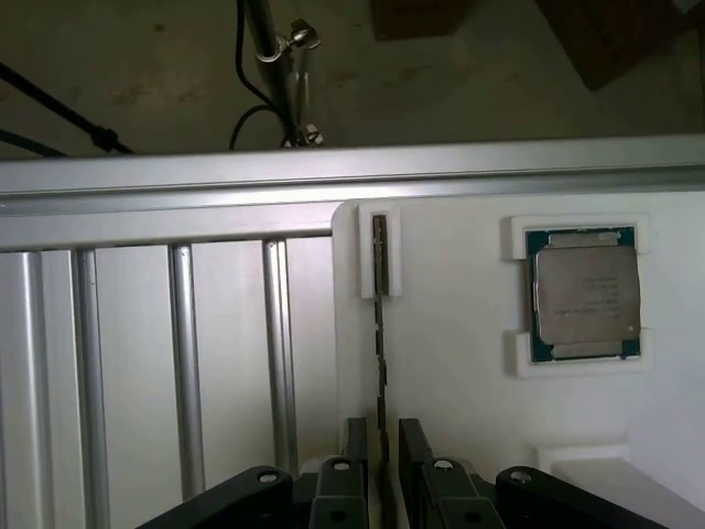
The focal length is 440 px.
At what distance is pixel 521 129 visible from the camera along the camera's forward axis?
3.498ft

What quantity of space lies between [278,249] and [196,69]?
102.6 cm

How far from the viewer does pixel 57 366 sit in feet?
0.585

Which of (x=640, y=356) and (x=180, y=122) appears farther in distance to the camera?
(x=180, y=122)

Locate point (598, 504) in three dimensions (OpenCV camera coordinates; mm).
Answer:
(50, 48, 87)

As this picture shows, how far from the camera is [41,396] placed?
0.583 feet

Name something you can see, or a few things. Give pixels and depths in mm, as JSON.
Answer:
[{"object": "square silver processor chip", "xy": [584, 291], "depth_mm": 170}, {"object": "ram", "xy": [380, 287], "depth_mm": 156}, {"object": "white holder", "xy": [523, 363], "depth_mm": 173}, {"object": "slatted metal worktop", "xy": [182, 365], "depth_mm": 182}]

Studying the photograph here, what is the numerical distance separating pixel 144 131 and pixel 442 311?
1.047m

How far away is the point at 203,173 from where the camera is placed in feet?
0.599

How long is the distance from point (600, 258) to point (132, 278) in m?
0.191

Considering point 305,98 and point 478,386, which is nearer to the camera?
point 478,386

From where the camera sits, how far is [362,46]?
106.4 cm

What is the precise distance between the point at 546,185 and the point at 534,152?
16 mm

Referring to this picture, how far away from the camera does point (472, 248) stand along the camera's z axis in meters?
0.181

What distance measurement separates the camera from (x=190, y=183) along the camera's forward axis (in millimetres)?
182

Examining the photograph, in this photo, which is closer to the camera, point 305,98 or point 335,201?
point 335,201

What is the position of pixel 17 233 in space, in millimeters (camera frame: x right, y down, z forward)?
(-138, -15, 177)

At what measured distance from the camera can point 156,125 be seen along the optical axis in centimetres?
102.0
